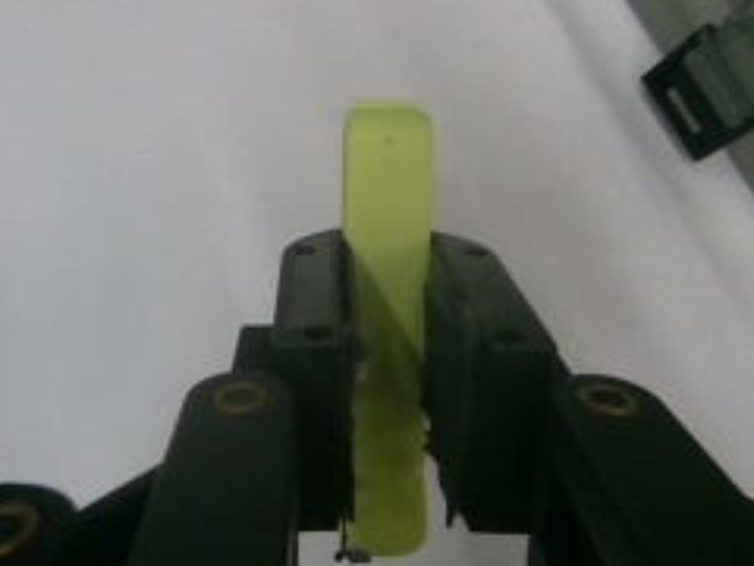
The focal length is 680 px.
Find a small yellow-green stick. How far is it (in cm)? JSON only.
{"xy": [387, 130], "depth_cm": 8.7}
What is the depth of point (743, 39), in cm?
15.1
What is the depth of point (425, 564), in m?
0.16
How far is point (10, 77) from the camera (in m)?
0.19
